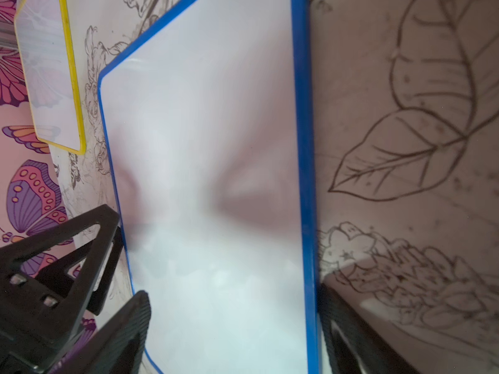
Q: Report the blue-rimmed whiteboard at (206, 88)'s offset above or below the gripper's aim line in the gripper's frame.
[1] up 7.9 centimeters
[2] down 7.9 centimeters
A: 1
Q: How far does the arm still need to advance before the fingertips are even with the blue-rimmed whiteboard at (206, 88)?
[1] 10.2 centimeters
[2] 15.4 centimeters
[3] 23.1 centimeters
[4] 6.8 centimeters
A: 4
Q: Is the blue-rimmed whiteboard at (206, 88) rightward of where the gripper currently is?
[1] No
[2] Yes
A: 1
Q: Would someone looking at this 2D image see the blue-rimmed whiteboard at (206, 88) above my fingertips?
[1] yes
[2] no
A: 1
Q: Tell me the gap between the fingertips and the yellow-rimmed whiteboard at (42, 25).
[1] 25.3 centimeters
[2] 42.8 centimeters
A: 2
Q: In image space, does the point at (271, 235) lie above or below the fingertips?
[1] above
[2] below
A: 1
